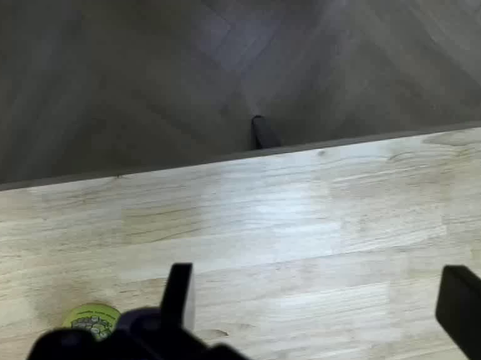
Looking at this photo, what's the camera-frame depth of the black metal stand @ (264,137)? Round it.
Approximately 105 centimetres
